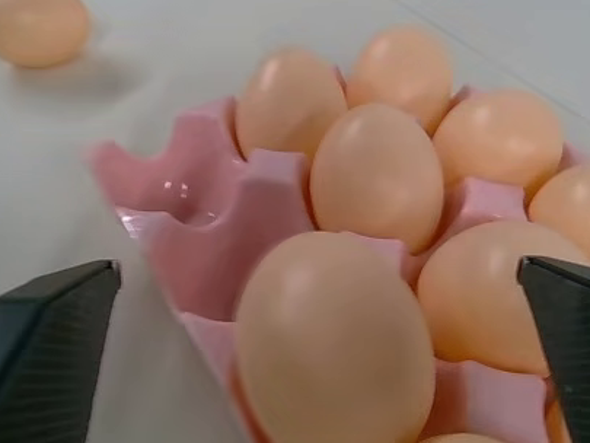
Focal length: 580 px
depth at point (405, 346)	4.7 inches
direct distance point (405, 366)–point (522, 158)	4.0 inches
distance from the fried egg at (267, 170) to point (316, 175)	can't see any fried egg
